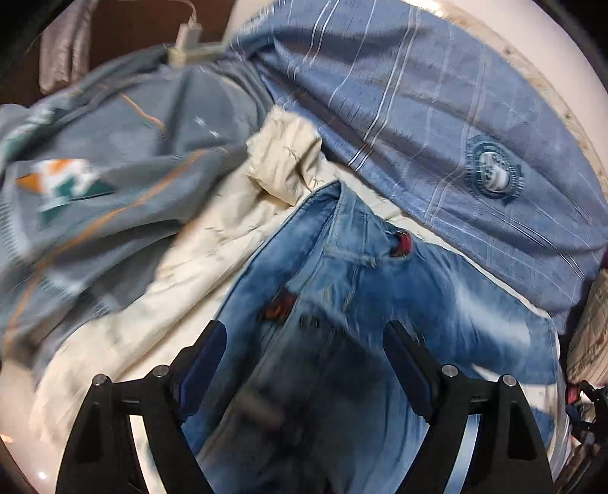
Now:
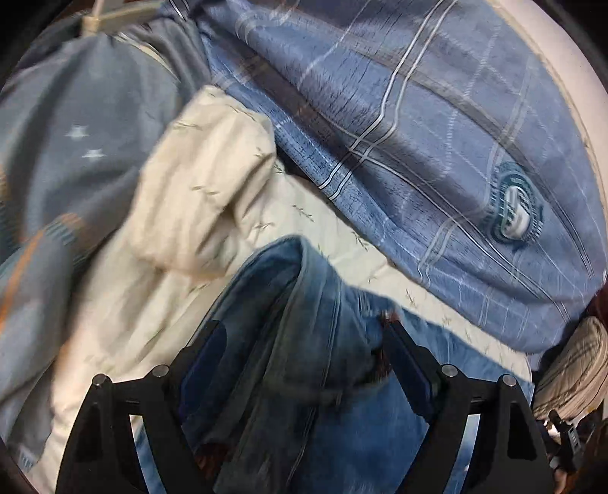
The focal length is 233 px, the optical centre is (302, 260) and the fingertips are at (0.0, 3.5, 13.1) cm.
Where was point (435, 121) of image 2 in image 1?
[416, 116]
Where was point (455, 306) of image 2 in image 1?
[460, 248]
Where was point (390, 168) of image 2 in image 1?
[391, 148]
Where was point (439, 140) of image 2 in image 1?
[420, 127]
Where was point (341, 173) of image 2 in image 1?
[361, 155]
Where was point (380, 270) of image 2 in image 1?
[396, 217]
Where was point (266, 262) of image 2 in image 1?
[320, 197]
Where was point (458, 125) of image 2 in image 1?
[434, 116]
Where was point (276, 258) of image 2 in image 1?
[326, 194]
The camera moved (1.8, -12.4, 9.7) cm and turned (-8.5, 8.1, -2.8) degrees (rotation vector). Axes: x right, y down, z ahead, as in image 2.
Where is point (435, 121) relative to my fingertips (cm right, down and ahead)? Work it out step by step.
Same point in image 1: (416, 116)
Lens distortion: too large to triangulate
Estimated depth ≈ 18.4 cm
Right of the camera ≈ 14.0 cm
Down from the camera ≈ -14.7 cm
From the fingertips = (right, down, depth) - fingertips = (14.0, -14.7, 18.4) - (0.0, 3.5, 13.1) = (14.0, -18.2, 5.3) cm
Between the fingers? no
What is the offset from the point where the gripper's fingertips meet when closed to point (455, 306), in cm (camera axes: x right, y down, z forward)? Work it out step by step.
Same point in image 1: (460, 248)
Lens distortion: too large to triangulate
Estimated depth ≈ 26.5 cm
Right of the camera ≈ 20.8 cm
Down from the camera ≈ 6.3 cm
From the fingertips = (right, down, depth) - fingertips = (20.8, 6.3, 26.5) - (0.0, 3.5, 13.1) = (20.8, 2.8, 13.4) cm
Between the fingers? no
